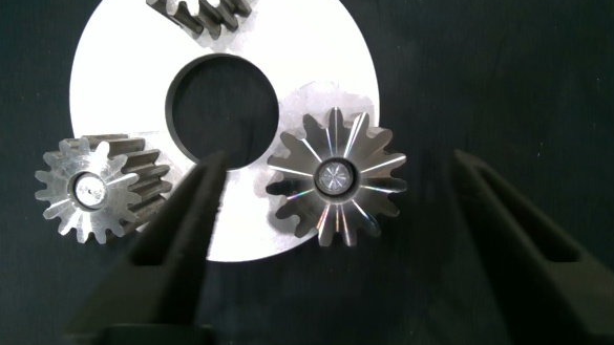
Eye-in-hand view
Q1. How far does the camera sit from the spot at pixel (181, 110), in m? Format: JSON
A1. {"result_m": 0.159}

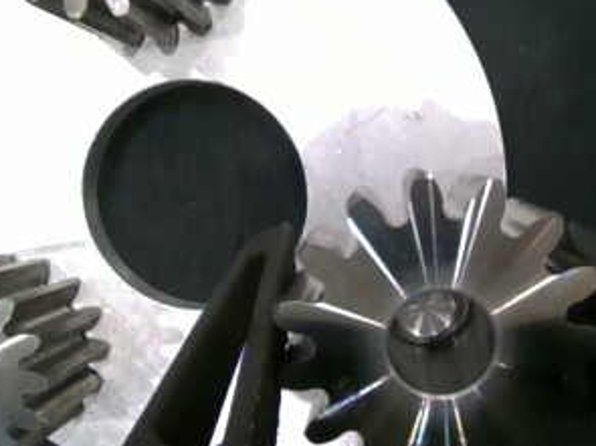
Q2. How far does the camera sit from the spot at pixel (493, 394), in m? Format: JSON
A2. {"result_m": 0.089}

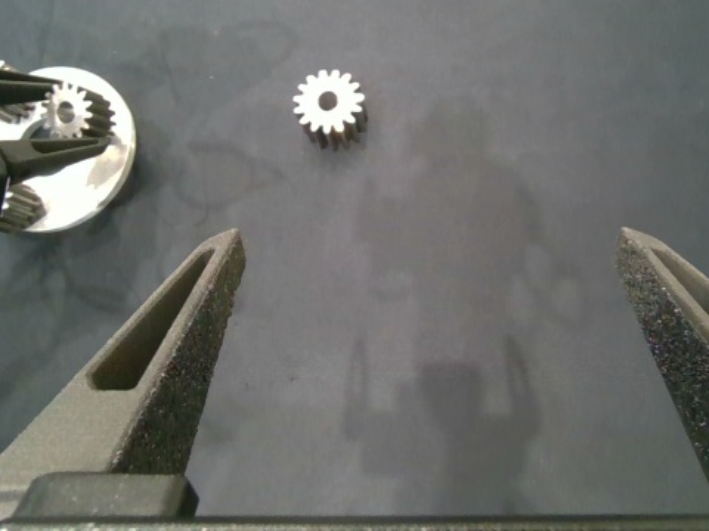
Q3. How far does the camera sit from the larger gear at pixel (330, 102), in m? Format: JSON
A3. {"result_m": 0.354}

